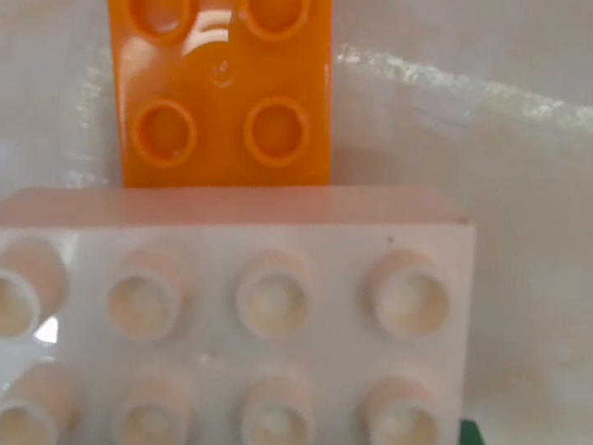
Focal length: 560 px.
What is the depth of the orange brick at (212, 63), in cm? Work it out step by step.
Actual size: about 3.0 cm
Edges: (114, 64), (330, 62)
Size in pixels = sqrt((330 - 114)^2 + (64 - 62)^2) = 216 px
Distance from the camera = focal length * actual size / size in pixels = 560 * 3.0 / 216 = 7.8 cm
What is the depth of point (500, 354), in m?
0.115
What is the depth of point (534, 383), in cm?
11.7
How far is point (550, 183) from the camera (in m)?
0.105
